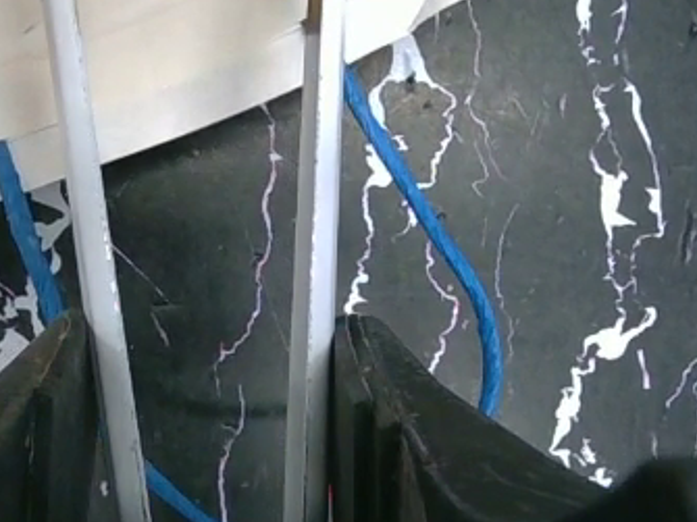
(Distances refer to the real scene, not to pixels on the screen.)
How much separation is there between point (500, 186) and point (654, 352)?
65 mm

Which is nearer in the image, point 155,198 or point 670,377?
point 155,198

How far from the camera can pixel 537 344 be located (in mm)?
255

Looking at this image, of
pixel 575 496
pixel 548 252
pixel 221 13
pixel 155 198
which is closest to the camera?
pixel 575 496

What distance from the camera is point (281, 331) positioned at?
24.2 centimetres

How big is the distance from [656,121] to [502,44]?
0.05m

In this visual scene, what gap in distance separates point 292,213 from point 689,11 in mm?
124

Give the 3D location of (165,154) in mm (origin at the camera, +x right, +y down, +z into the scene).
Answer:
(-48, -28, 233)

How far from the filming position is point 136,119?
216mm

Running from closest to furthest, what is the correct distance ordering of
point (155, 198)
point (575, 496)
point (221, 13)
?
point (575, 496), point (221, 13), point (155, 198)

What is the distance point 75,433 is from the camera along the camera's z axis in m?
0.12

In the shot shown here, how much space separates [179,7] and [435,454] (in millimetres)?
152

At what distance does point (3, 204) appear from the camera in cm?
22.1

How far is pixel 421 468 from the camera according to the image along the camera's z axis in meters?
0.09

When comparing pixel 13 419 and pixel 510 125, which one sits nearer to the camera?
pixel 13 419

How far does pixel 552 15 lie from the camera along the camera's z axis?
24.9 cm

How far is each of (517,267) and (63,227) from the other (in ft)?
0.40

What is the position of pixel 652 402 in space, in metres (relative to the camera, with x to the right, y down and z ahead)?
(0.084, 0.040, 0.262)

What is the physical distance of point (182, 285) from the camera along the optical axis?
23.7 cm

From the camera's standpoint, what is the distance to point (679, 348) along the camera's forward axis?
263 millimetres

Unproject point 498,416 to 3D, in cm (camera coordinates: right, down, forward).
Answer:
(4.0, 4.3, 25.5)

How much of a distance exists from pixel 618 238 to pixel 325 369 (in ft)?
0.46

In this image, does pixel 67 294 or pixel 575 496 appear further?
pixel 67 294
